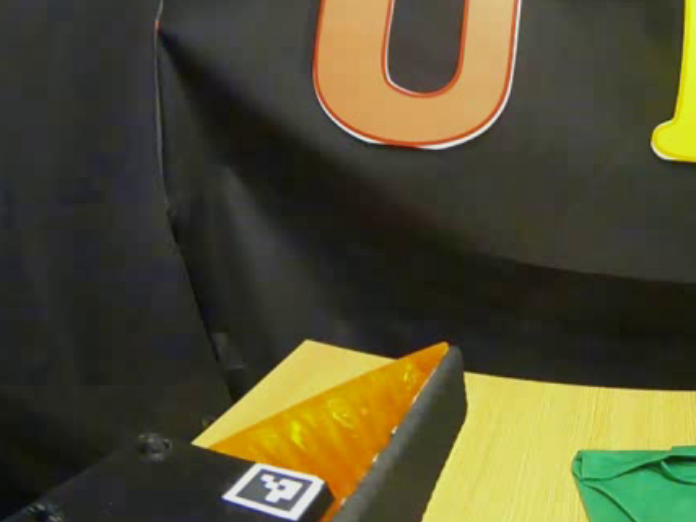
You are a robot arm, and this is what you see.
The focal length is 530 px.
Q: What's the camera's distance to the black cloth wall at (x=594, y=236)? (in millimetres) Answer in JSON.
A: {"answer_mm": 512}
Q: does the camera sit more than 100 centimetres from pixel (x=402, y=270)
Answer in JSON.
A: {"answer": false}
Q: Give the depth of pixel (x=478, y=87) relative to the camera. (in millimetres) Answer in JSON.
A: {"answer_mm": 524}
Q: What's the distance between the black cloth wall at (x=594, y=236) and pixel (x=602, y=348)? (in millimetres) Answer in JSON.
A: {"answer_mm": 166}
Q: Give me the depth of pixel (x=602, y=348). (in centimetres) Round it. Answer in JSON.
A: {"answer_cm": 57}
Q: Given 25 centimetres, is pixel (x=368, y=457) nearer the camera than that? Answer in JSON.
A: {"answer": true}
